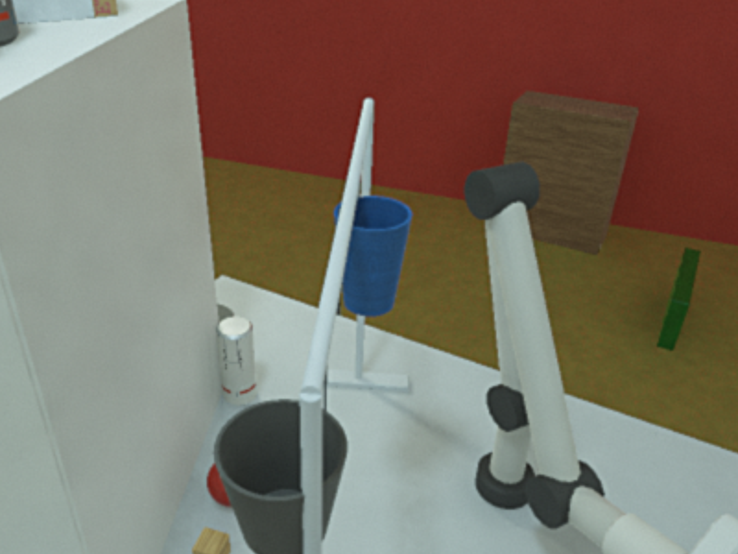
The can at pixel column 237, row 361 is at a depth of 0.941 m.
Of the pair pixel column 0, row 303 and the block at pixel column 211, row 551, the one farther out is the block at pixel column 211, row 551.
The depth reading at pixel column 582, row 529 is 0.699 m.
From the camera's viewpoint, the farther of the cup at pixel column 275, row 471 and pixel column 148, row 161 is pixel column 148, row 161.
